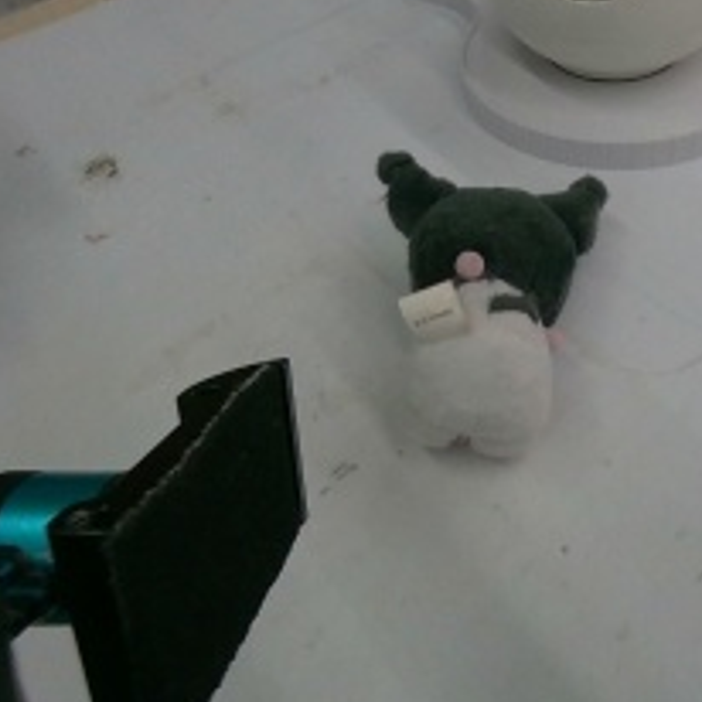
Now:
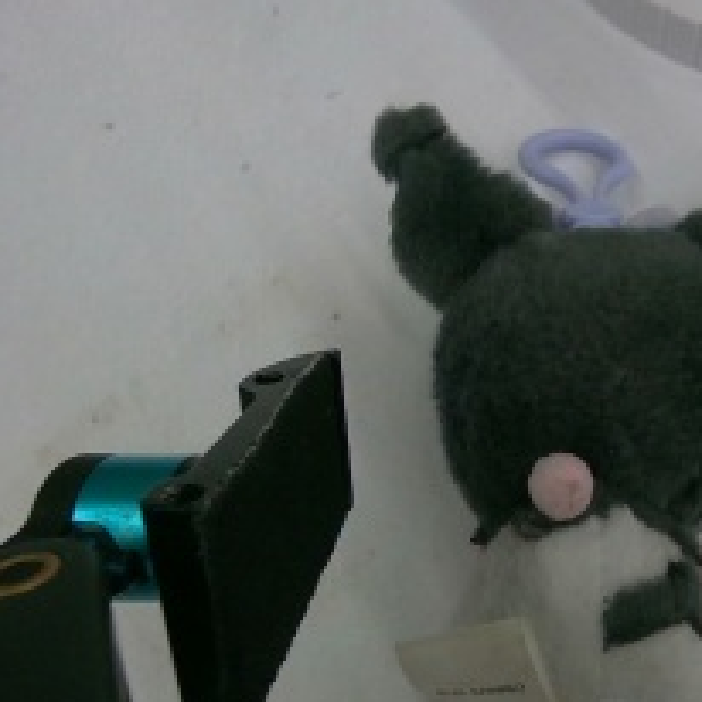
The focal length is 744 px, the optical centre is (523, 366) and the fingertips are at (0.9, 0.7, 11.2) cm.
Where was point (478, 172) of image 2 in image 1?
[431, 177]
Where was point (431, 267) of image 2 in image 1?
[407, 214]
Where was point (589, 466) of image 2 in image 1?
[483, 260]
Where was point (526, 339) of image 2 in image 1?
[453, 214]
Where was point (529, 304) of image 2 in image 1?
[455, 203]
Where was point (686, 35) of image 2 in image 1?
[540, 141]
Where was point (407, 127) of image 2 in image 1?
[394, 158]
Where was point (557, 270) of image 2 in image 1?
[468, 195]
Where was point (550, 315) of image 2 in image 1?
[464, 205]
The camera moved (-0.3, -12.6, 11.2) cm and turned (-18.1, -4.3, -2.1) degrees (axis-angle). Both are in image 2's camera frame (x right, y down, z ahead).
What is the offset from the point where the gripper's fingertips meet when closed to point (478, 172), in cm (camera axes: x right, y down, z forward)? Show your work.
Same point in image 1: (431, 177)
Lens distortion: small
Without the rotation = (431, 177) rotated by (18.1, 4.3, 2.1) degrees = (491, -106)
Shift in y = -106 - 172 = -278 px
Pixels from centre = -106 - 366 = -472 px
Depth = (focal length · move down - pixels from centre · move ahead) / shift = (744 · (-12.6) - (-472) · 11.2) / (-278) = (-9374.4 - (-5286.4)) / (-278) = -4088 / (-278) = 14.7 cm
Right of the camera = (x - centre x) · depth / focal length = (478 - 523) · 14.7 / 744 = -0.9 cm
Down from the camera = (y - centre y) · depth / focal length = (172 - 366) · 14.7 / 744 = -3.8 cm
Offset = (right, down, depth) - fingertips = (-0.9, -3.8, 14.7) - (0.9, 0.7, 11.2) = (-1.8, -4.5, 3.5) cm
Between the fingers? no
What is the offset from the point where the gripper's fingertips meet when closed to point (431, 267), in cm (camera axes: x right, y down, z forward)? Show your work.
Same point in image 1: (407, 214)
Lens distortion: small
Without the rotation = (407, 214) rotated by (18.1, 4.3, 2.1) degrees = (464, -58)
Shift in y = -58 - 267 = -325 px
Pixels from centre = -58 - 366 = -424 px
Depth = (focal length · move down - pixels from centre · move ahead) / shift = (744 · (-12.6) - (-424) · 11.2) / (-325) = (-9374.4 - (-4748.8)) / (-325) = -4625.6 / (-325) = 14.2 cm
Right of the camera = (x - centre x) · depth / focal length = (431 - 523) · 14.2 / 744 = -1.8 cm
Down from the camera = (y - centre y) · depth / focal length = (267 - 366) · 14.2 / 744 = -1.9 cm
Offset = (right, down, depth) - fingertips = (-1.8, -1.9, 14.2) - (0.9, 0.7, 11.2) = (-2.7, -2.6, 3.0) cm
Between the fingers? no
